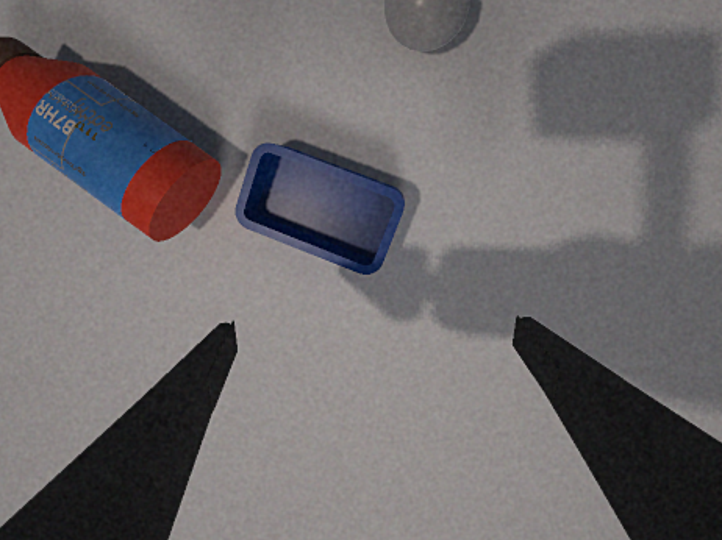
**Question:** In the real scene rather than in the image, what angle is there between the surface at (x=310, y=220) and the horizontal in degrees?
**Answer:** 0 degrees

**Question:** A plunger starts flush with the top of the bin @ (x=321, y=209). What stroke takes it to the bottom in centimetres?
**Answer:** 2 centimeters

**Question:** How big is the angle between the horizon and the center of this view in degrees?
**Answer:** 75 degrees

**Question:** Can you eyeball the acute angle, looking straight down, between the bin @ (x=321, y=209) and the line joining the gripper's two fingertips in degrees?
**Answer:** 21 degrees

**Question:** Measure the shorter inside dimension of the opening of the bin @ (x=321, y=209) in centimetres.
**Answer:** 3 centimeters

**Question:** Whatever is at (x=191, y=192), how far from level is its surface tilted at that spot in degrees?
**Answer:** 90 degrees

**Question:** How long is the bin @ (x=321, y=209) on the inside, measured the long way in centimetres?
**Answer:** 6 centimeters

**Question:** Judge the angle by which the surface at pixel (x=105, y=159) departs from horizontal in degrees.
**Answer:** 6 degrees

